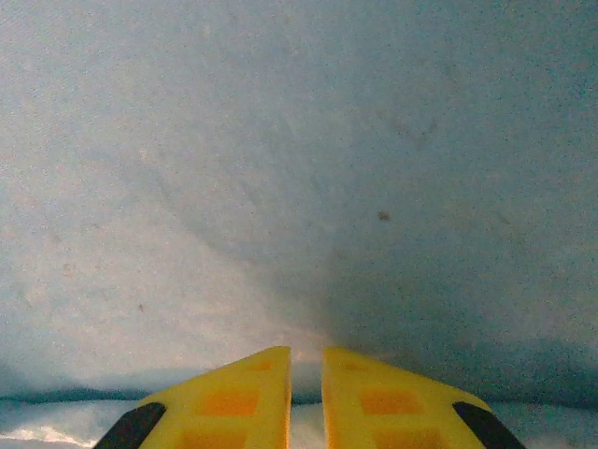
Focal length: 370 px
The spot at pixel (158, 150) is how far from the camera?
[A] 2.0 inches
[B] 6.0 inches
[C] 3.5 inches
[C] 3.5 inches
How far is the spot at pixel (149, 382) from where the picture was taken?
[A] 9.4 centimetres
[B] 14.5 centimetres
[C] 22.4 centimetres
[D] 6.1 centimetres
[B] 14.5 centimetres
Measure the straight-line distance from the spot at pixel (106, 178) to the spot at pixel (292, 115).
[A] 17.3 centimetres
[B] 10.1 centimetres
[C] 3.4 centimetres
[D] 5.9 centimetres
[D] 5.9 centimetres
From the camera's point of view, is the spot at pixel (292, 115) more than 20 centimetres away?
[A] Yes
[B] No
[B] No
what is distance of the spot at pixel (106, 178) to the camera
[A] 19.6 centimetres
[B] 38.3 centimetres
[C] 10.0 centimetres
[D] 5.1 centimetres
[C] 10.0 centimetres
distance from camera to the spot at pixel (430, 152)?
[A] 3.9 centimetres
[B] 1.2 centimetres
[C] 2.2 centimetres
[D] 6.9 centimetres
[D] 6.9 centimetres
